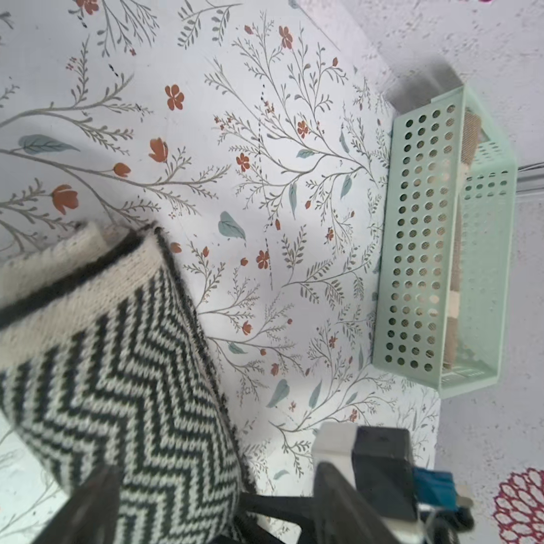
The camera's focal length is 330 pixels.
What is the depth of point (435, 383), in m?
0.370
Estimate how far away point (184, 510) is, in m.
0.187
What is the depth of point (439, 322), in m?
0.371
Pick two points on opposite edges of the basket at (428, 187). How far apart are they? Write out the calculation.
Real size ≈ 31.7 cm
Edges: (434, 387), (459, 88)
Size in pixels = √((459 − 434)² + (387 − 88)²) = 300 px
